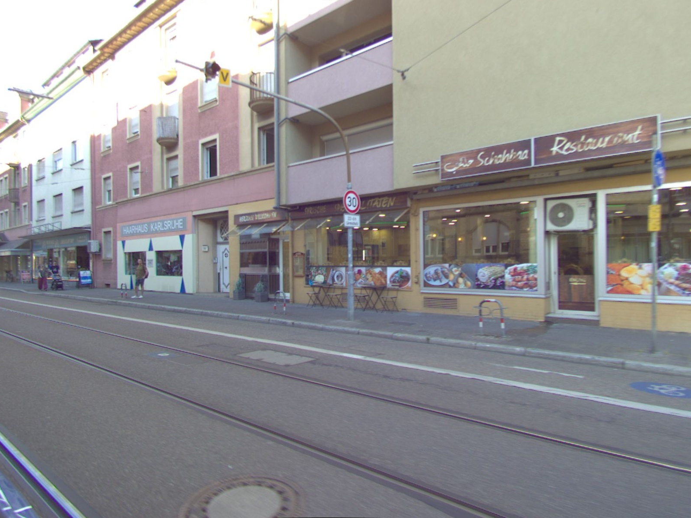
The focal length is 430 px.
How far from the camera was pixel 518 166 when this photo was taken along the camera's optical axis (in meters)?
9.35

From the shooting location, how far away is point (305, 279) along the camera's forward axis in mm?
14765

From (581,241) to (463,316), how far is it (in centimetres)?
591

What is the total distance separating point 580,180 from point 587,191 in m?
0.27

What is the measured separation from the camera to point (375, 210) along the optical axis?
41.8 feet

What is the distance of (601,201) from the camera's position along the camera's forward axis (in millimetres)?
9736

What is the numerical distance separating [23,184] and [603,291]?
1720 inches

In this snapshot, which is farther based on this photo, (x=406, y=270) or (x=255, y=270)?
(x=255, y=270)

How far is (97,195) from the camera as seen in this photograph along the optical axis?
2642 centimetres

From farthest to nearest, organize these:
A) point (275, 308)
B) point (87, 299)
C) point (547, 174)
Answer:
1. point (87, 299)
2. point (275, 308)
3. point (547, 174)

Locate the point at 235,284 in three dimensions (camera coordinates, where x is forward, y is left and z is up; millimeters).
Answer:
(17233, 4457, -992)

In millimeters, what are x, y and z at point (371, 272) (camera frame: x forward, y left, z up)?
(12984, -773, -388)

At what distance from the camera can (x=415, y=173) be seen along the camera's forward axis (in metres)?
11.2

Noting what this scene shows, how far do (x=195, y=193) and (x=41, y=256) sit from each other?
967 inches

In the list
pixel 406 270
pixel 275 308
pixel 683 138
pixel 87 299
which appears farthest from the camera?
pixel 87 299

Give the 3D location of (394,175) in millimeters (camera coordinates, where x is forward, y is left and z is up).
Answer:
(11571, -1309, 2163)

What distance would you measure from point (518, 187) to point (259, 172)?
9.56 m

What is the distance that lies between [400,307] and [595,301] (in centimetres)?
472

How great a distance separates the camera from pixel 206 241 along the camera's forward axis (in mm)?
19332

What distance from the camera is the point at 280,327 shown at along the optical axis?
424 inches

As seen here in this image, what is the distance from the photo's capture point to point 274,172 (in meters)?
15.8

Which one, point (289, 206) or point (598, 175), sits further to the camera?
point (289, 206)

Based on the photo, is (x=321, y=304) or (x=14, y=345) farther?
(x=321, y=304)
